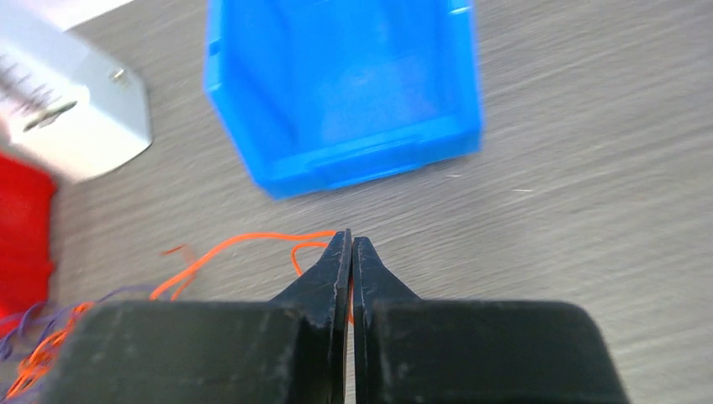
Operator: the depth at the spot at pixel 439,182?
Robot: 0.271 m
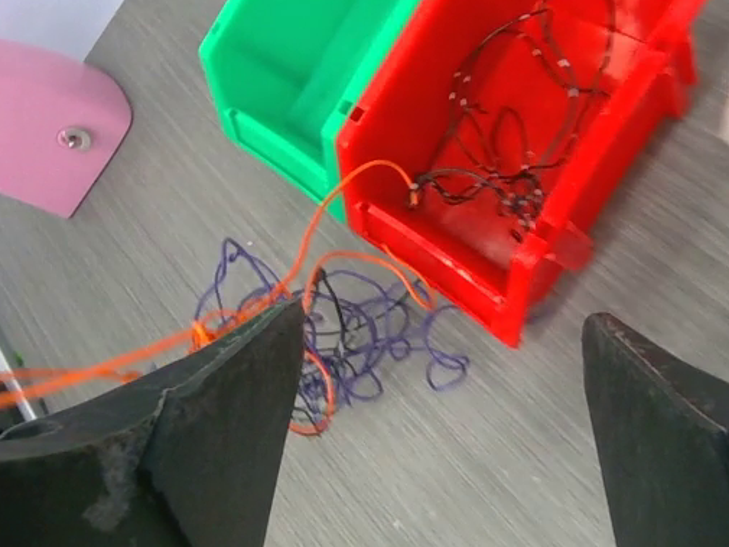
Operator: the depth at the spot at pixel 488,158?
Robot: 0.345 m
